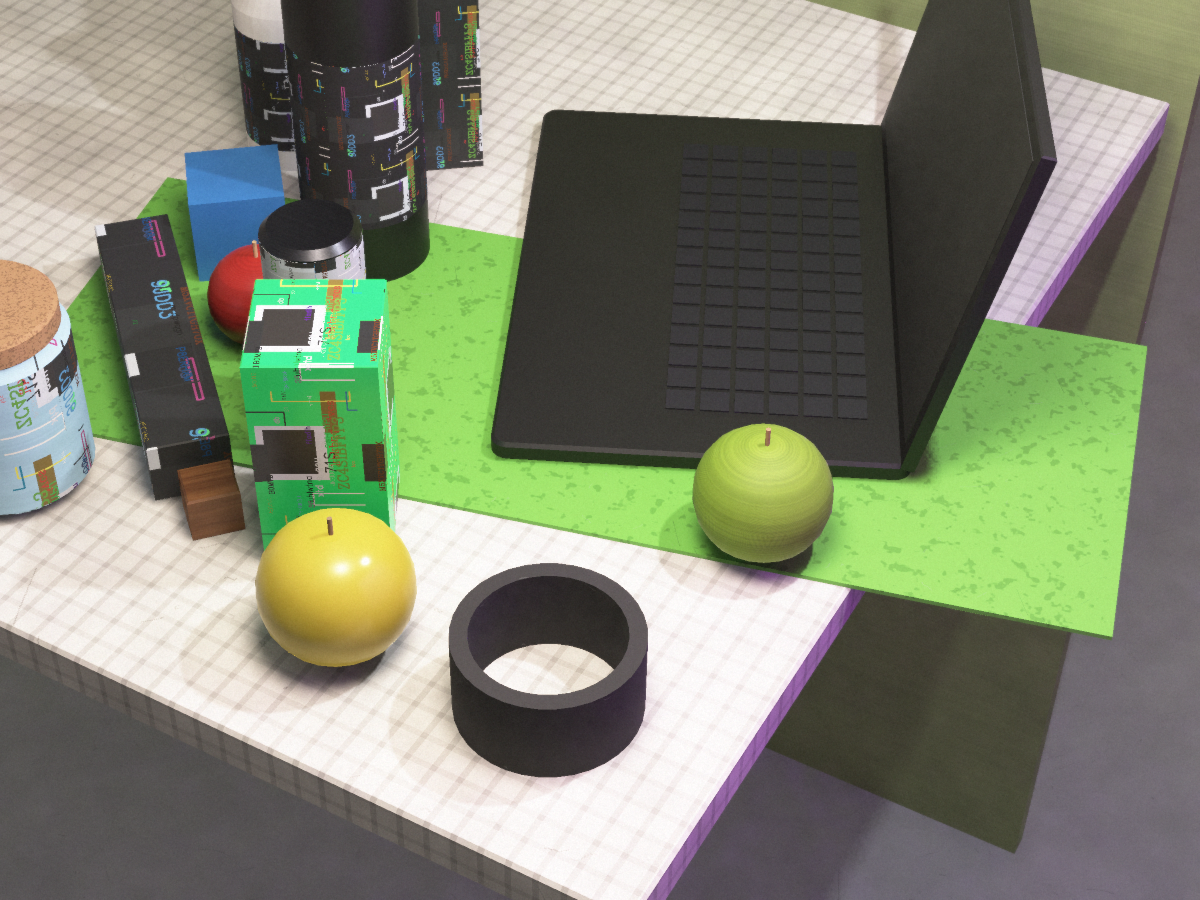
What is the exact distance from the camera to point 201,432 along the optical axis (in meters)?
1.083

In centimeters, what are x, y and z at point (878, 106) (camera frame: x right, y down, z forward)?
(18.9, -23.3, 140.0)

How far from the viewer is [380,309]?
1010 mm

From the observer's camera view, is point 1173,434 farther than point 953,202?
Yes

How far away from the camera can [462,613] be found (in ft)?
3.205

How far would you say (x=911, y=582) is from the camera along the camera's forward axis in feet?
3.477

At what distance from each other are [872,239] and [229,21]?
1.676 feet

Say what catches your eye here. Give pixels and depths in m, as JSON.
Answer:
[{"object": "block", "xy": [211, 499], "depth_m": 1.064}, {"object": "box", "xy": [320, 400], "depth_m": 0.991}]

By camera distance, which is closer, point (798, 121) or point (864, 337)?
point (864, 337)

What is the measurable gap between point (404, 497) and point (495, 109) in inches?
15.17

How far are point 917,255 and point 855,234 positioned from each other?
9.5cm

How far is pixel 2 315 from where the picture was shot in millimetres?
1036

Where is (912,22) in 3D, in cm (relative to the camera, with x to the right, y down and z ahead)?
(22.8, -31.1, 150.6)

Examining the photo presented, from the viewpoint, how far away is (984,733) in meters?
1.916

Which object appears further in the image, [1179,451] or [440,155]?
[1179,451]

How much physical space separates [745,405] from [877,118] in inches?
13.15

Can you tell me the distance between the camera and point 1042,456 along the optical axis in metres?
1.133

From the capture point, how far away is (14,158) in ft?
4.399
